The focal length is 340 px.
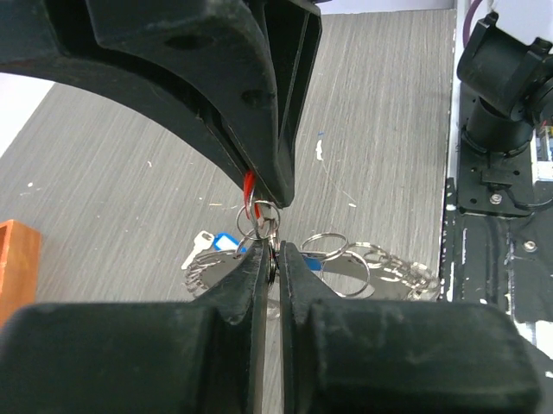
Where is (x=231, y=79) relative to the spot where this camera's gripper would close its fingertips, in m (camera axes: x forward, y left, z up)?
(-0.073, 0.008, 0.046)

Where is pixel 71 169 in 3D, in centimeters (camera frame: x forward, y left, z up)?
(53.0, 32.4, 6.2)

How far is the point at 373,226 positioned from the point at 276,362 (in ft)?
0.577

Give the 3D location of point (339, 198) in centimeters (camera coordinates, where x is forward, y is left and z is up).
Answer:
(40.0, -7.4, 1.2)

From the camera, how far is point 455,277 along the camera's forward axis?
0.330m

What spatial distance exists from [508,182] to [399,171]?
0.110m

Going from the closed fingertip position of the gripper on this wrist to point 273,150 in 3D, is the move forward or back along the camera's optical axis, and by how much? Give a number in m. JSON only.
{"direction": "back", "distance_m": 0.034}

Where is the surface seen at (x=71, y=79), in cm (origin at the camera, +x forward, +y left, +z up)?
(7.2, 4.4, 2.8)

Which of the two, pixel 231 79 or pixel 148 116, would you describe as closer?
pixel 231 79

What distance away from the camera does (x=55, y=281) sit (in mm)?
437

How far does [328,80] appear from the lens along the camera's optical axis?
494 millimetres

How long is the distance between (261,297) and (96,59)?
6.2 centimetres

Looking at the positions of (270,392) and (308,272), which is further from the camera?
(270,392)

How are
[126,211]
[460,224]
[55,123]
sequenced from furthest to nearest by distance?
[55,123], [126,211], [460,224]

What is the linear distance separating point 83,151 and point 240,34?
1.896 feet

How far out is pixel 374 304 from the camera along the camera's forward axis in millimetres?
35

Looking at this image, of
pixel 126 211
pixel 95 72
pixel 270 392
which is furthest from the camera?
pixel 126 211

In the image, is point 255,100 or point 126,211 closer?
point 255,100

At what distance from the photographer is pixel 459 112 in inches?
16.25

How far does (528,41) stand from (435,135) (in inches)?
6.30

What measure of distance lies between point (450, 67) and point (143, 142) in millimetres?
455

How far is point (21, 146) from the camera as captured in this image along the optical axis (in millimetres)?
588

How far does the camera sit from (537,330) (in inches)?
11.56

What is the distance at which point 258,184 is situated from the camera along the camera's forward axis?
5.28 inches

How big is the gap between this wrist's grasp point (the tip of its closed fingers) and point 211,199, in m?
0.304

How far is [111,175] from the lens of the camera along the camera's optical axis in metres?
0.503

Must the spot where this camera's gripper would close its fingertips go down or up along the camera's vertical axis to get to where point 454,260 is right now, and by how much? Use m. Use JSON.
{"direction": "down", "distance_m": 0.036}
